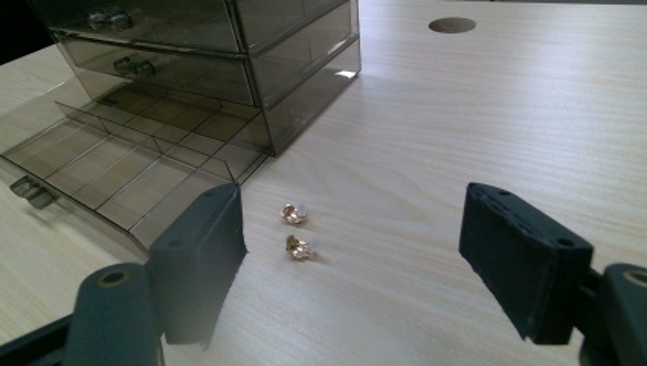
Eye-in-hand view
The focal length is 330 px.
distance camera to the drawer at (125, 179) = 230 mm
direct distance the drawer at (125, 179)–pixel (54, 63) = 336 mm
dist pixel (60, 31) to pixel (189, 134) = 144 mm
pixel (60, 220) camera distance = 208 mm
depth of pixel (281, 133) = 224 mm
more distant: pixel (54, 63) or pixel (415, 55) = pixel (54, 63)
pixel (310, 20) depth (from camera) = 222 mm
pixel (281, 133) to pixel (415, 55) dist = 169 mm
